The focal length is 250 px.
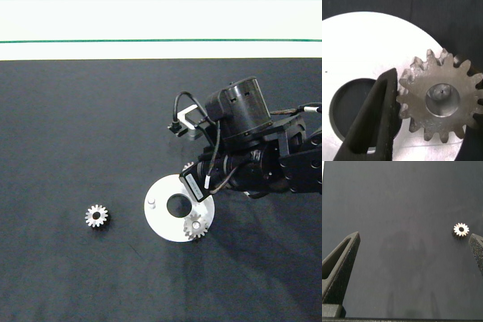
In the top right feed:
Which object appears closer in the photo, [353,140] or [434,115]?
[353,140]

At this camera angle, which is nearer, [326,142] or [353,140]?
[353,140]

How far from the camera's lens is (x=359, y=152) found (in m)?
0.083

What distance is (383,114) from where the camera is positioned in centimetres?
9.0

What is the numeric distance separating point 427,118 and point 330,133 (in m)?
0.091

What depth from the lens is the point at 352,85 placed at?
17.8cm

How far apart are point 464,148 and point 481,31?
0.273ft

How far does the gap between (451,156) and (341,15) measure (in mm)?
119

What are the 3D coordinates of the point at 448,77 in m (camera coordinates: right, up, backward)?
(0.020, 0.001, -0.105)

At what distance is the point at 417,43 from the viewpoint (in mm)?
164

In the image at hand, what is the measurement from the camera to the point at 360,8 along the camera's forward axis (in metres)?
0.173

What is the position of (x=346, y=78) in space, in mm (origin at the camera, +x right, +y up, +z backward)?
(-37, 1, -170)

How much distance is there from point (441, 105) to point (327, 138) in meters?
0.097

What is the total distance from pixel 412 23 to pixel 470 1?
0.041 metres

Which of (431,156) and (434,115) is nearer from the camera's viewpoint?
(434,115)

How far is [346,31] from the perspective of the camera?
6.55 inches

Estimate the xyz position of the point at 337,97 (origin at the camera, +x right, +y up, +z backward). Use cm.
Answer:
(-4.6, -1.2, -17.9)

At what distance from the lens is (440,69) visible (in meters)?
0.105

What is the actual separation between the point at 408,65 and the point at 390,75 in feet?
0.187

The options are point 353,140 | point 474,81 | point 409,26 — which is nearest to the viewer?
point 353,140

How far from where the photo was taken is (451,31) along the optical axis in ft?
0.553

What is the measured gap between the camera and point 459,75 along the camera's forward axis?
105 mm

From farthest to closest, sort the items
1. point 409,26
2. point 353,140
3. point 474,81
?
point 409,26 → point 474,81 → point 353,140
